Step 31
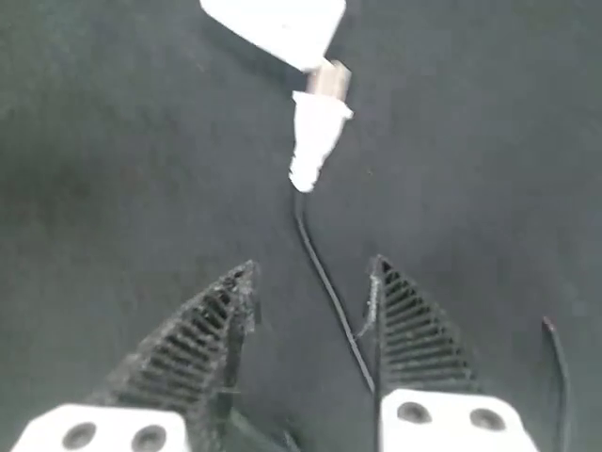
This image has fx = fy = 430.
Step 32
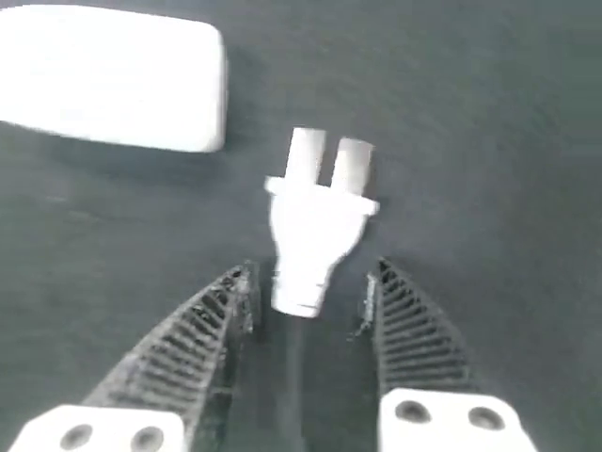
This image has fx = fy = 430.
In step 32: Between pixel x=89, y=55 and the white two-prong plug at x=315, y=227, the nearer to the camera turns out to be pixel x=89, y=55.
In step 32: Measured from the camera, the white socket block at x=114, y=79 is 4.2 inches away.
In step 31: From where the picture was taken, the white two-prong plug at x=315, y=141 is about 7.3 inches away.
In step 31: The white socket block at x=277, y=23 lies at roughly 6.9 inches from the camera.
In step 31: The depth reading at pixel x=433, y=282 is 8.9 inches.
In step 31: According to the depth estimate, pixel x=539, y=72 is 8.1 inches from the camera.
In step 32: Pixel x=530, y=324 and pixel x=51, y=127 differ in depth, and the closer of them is pixel x=51, y=127.
